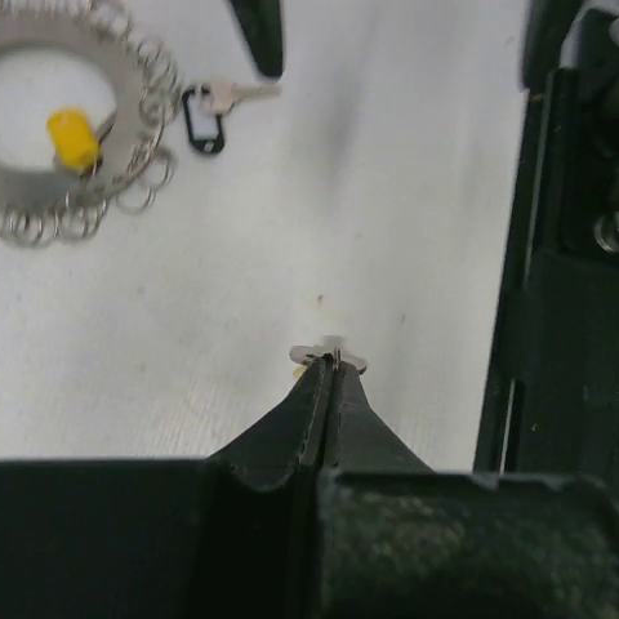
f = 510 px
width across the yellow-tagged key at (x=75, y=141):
2.3 cm.
